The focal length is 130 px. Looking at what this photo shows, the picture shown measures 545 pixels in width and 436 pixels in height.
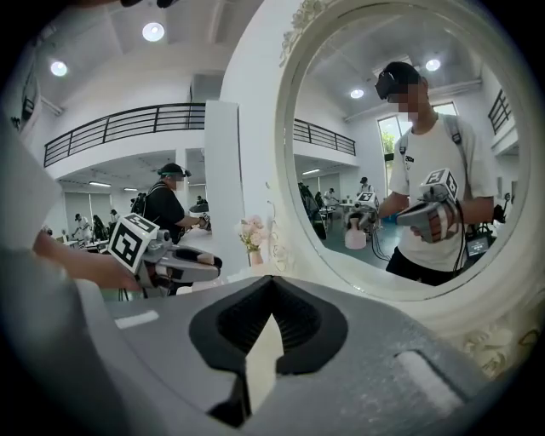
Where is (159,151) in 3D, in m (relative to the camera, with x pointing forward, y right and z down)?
(2.200, -2.585, -1.465)

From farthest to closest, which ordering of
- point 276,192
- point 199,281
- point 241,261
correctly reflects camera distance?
1. point 241,261
2. point 276,192
3. point 199,281

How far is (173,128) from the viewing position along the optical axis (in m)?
2.383

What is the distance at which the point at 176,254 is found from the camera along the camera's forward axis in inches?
8.12

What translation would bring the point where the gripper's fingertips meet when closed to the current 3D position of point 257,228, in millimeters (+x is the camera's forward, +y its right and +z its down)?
(357, -47, -3)

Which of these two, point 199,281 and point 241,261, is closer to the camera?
point 199,281

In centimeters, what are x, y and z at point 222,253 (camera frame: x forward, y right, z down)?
(90.2, -37.1, 28.6)

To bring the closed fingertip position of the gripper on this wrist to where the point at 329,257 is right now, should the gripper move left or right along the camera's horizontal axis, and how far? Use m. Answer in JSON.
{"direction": "right", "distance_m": 0.135}

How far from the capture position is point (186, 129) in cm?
255.2

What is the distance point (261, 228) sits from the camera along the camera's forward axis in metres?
0.463

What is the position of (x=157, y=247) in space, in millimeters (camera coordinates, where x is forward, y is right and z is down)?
(168, -192, 54)

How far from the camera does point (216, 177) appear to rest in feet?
2.779

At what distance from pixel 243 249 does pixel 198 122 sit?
3.638 metres

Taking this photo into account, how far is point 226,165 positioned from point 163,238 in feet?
2.627

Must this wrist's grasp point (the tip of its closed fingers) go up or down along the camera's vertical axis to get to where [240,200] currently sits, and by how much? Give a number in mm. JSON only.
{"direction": "up", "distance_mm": 161}

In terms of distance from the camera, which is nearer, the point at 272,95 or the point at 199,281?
the point at 199,281

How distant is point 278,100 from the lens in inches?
11.58

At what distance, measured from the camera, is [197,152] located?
9.388ft

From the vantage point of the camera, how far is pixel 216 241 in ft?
2.879

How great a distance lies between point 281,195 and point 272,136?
177mm

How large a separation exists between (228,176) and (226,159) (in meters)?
0.129

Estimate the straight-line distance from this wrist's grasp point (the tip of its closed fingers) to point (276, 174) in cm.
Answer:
29.9

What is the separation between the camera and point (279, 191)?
35.1cm

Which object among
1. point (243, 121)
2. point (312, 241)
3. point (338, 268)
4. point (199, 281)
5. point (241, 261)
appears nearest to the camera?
point (199, 281)

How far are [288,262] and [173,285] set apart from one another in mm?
291

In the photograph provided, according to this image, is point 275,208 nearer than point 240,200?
Yes

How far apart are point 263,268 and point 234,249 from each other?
1.660ft
